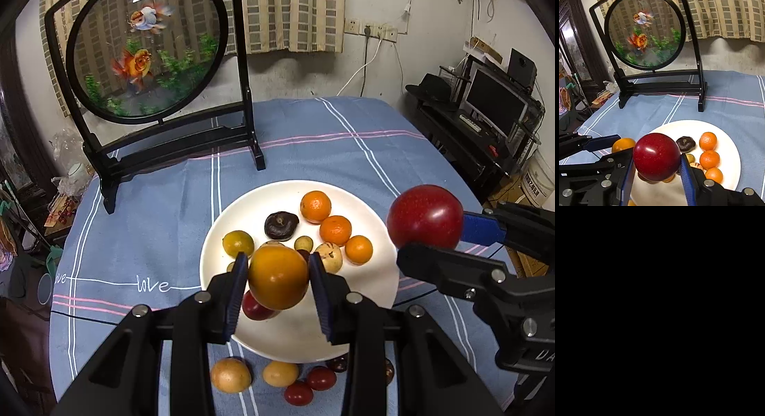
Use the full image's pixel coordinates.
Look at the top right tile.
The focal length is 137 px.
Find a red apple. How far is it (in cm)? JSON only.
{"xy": [657, 156], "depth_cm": 9.8}
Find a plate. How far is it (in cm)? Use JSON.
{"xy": [731, 153], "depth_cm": 26.2}
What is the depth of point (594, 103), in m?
1.346
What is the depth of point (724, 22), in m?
0.610
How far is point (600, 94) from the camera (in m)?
1.393
